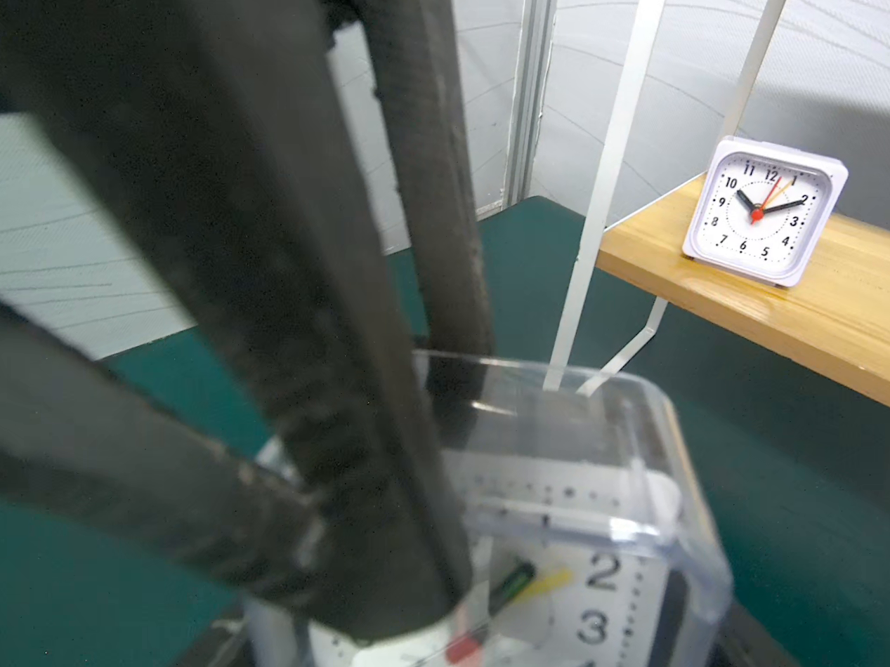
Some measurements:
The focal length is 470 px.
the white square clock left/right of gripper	Right.
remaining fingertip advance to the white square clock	178 millimetres.
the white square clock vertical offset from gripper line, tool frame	37 millimetres up.
